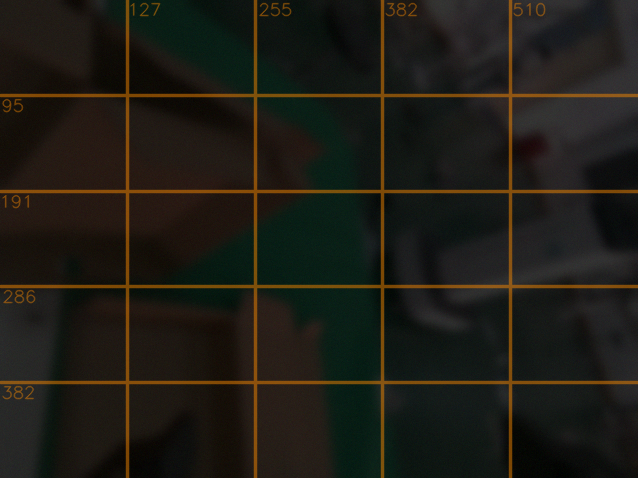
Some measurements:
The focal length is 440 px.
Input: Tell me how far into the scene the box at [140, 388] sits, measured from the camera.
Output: 0.47 metres
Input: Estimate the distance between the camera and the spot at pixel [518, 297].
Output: 4.78 metres
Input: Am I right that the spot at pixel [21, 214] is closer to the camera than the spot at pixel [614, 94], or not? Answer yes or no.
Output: Yes
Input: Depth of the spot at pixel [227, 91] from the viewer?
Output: 0.36 metres
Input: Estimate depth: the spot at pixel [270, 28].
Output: 2.68 metres
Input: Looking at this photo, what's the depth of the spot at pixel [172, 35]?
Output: 0.70 metres
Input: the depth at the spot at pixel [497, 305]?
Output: 4.14 metres
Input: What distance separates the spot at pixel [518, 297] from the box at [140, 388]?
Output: 4.93 metres
